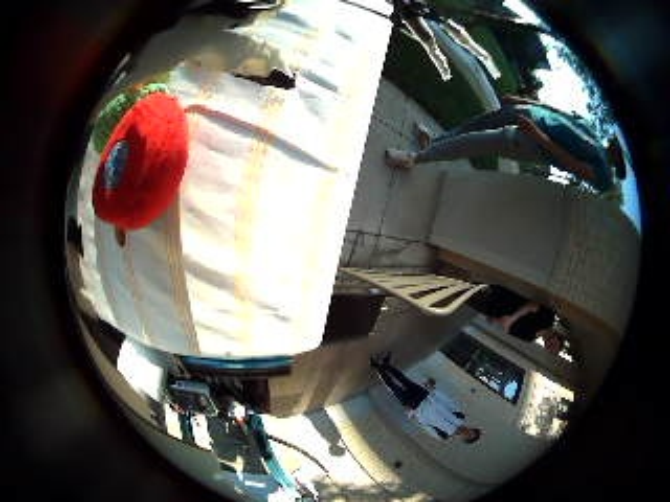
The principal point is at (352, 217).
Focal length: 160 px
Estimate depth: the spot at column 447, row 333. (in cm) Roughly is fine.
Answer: 298 centimeters
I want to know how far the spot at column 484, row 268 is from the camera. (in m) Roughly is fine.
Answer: 1.03 meters
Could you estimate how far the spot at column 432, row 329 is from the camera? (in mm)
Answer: 2297 millimeters
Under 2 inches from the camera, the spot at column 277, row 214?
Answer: no
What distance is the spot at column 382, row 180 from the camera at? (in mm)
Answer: 1034 millimeters
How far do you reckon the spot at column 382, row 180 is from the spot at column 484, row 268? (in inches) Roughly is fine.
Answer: 44 inches
